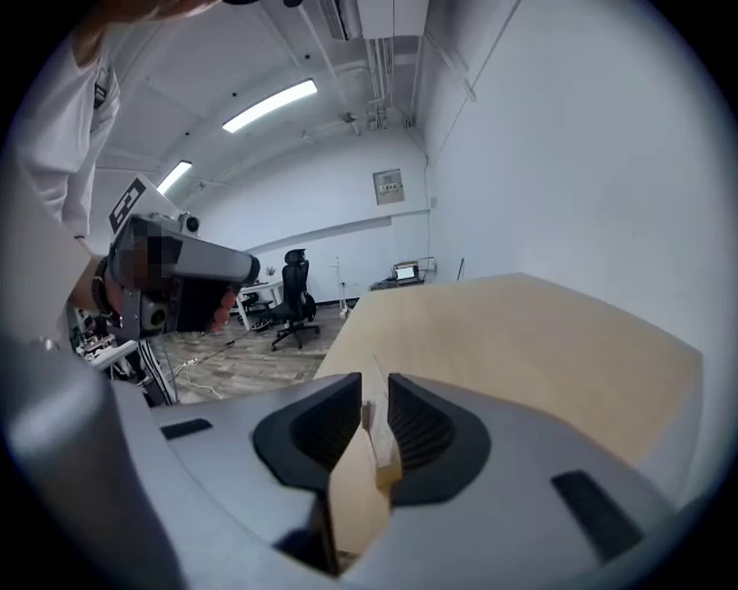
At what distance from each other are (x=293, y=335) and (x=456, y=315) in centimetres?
218.9

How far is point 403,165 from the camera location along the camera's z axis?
95.13 inches

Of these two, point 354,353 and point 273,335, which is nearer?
point 354,353

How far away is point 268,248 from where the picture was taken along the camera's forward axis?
315.4cm

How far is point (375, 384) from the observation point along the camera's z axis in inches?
12.46

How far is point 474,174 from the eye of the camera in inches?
46.05

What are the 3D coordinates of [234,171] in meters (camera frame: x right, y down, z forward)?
(-2.707, -2.347, 2.436)

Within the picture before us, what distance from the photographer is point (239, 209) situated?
9.438ft

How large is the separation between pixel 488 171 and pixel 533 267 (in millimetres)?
765

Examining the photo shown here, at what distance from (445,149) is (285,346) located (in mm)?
2973

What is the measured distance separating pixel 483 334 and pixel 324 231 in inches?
119.53

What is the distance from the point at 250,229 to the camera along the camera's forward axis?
9.854 feet

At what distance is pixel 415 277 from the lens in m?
2.657

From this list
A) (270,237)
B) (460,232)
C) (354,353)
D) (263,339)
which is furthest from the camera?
(270,237)

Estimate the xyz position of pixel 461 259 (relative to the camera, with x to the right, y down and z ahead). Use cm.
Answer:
(99.9, -36.1, 184.2)

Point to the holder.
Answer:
(383, 447)

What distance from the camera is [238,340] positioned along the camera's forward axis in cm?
221.5

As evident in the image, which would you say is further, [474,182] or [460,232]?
[460,232]
